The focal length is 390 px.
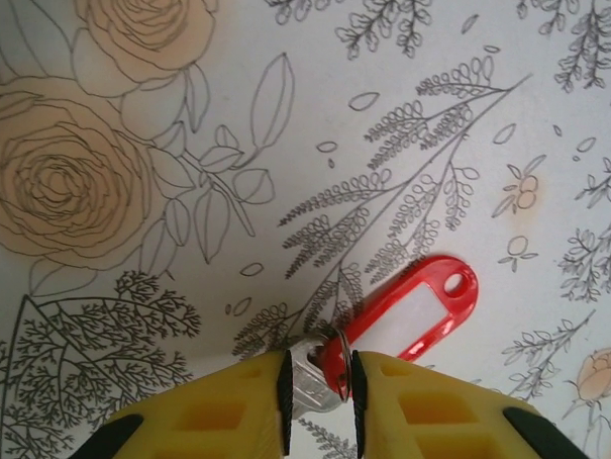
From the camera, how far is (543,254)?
10.7 centimetres

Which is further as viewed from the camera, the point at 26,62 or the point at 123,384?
the point at 123,384

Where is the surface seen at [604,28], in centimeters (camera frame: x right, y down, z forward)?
(7.1, -4.8, 9.1)

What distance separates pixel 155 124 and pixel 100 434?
0.06 metres

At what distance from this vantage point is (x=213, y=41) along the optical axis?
0.268ft

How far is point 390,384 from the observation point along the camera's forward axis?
0.08 m

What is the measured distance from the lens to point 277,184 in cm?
9.2

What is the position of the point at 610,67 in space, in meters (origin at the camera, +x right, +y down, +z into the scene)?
(0.075, -0.040, 0.094)

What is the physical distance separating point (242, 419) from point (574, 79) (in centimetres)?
10.6

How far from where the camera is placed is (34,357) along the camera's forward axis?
0.317 ft

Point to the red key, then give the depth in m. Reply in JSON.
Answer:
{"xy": [418, 310], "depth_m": 0.107}

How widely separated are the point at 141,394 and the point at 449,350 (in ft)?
0.28

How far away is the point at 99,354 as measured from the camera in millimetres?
99

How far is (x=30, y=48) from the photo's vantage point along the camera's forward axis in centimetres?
7.8

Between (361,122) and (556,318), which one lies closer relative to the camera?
(361,122)

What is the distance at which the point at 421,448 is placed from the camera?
56 millimetres

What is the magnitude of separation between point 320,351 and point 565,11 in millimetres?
102
